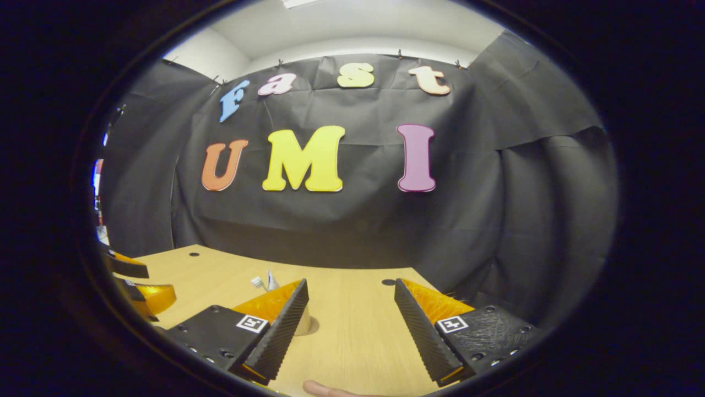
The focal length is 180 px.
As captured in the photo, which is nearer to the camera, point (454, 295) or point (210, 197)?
point (454, 295)

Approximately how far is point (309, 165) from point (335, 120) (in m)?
0.265

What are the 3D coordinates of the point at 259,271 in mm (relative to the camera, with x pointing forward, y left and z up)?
(551, 365, -295)

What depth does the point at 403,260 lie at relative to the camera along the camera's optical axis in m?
0.676

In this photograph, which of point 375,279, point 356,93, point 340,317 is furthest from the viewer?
point 356,93

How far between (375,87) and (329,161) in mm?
513

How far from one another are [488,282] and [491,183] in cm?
51.5

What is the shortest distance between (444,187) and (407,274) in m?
0.412

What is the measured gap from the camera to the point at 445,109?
2.035 ft

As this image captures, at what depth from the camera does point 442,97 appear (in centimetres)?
62.9

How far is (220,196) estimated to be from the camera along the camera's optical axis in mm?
691

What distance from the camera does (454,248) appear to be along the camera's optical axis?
2.039ft

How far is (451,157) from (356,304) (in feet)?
2.285

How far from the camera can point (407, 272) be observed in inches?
24.45

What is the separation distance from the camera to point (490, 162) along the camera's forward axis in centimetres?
58.9

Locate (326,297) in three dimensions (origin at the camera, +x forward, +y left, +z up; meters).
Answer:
(0.431, 0.082, -0.305)

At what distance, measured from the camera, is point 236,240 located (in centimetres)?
67.2

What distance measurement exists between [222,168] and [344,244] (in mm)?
774

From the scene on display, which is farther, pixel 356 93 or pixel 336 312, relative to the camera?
pixel 356 93

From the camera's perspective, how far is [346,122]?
70.4 cm

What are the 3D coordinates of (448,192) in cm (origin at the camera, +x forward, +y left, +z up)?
(63.6, -37.7, 4.7)

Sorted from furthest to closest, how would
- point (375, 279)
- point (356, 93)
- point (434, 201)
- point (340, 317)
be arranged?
point (356, 93) → point (434, 201) → point (375, 279) → point (340, 317)
